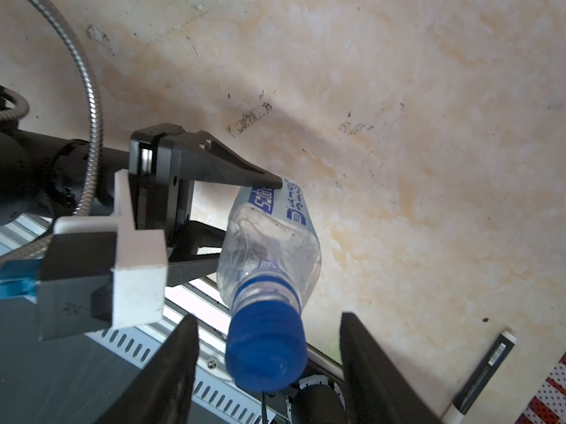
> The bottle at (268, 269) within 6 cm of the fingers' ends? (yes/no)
yes
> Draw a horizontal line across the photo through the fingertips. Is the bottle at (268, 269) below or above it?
above
